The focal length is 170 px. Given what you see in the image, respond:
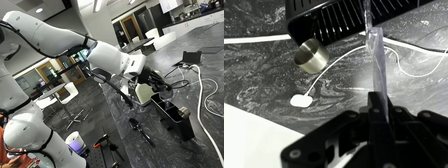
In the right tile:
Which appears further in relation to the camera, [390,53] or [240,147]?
[240,147]

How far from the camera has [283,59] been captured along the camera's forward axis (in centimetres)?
42.3

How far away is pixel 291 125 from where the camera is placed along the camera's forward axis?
71.5cm

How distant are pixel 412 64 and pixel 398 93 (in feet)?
0.554

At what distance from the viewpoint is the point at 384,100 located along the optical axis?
141 mm

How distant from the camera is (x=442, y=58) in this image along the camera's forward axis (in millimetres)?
538

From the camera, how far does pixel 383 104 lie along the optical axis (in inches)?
5.45

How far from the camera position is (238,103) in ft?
1.734

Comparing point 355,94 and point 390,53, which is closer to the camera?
point 390,53

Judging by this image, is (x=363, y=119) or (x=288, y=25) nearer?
(x=363, y=119)

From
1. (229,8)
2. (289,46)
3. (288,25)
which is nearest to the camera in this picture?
(288,25)

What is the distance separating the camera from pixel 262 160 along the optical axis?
1.877ft

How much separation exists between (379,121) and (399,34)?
37.8 centimetres

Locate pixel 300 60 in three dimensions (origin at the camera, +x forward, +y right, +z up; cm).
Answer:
(22.9, -4.6, 3.0)

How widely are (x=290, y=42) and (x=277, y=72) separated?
0.351 feet

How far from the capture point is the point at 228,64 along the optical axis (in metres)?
0.406

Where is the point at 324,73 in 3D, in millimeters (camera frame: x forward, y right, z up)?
(493, -32, 29)

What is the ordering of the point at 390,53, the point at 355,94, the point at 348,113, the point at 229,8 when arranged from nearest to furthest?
the point at 348,113
the point at 229,8
the point at 390,53
the point at 355,94

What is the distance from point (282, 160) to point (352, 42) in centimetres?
36.9

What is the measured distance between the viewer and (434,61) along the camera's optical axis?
54.1 cm

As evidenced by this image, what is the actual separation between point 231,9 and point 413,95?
0.669 meters

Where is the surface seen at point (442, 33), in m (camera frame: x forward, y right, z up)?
(0.450, 0.288, 0.136)

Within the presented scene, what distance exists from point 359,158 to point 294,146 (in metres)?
0.034
